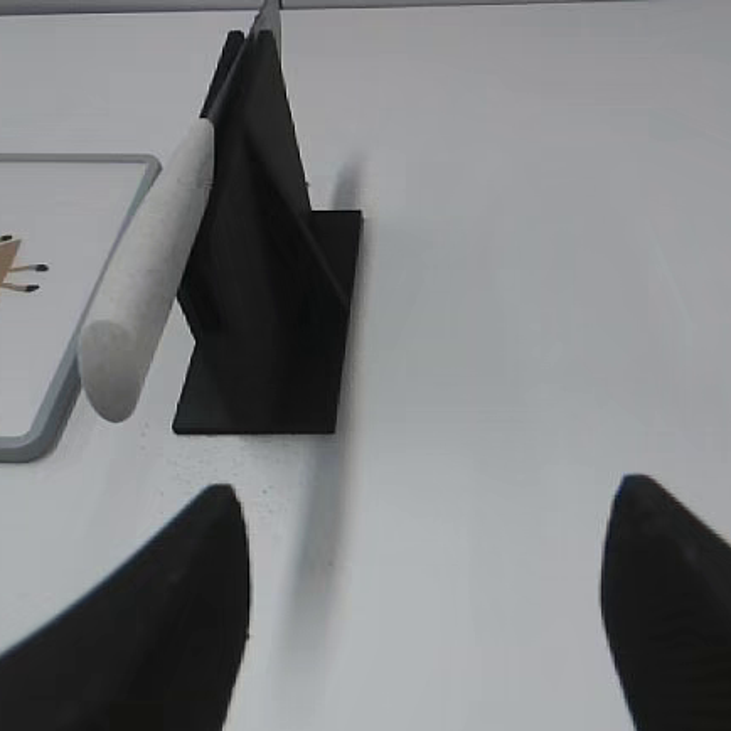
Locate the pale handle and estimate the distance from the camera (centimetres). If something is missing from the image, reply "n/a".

<145, 270>, 25.9 cm

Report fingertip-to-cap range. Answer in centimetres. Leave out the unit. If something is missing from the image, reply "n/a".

n/a

